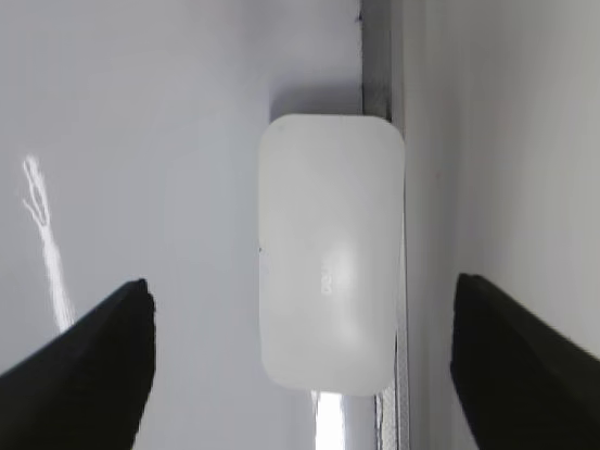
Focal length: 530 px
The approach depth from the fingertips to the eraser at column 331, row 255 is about 11.0 cm.
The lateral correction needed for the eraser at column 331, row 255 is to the right.
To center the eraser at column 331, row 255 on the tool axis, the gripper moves 1.6 cm right and 4.9 cm down.
